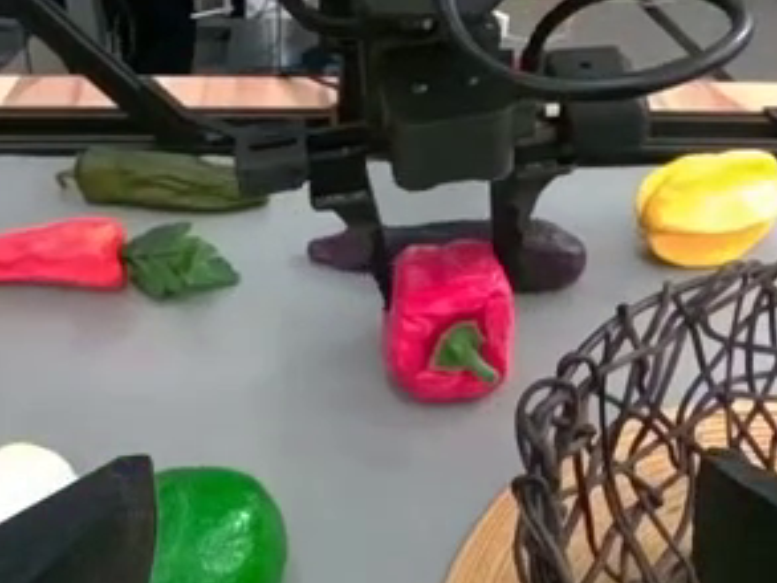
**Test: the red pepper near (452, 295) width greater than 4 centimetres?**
yes

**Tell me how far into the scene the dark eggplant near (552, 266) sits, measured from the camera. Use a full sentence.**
From where the picture was taken, the dark eggplant near (552, 266) is about 49.7 centimetres away.

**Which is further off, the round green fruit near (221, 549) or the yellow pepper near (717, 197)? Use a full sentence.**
Of the round green fruit near (221, 549) and the yellow pepper near (717, 197), the one farther from the camera is the yellow pepper.

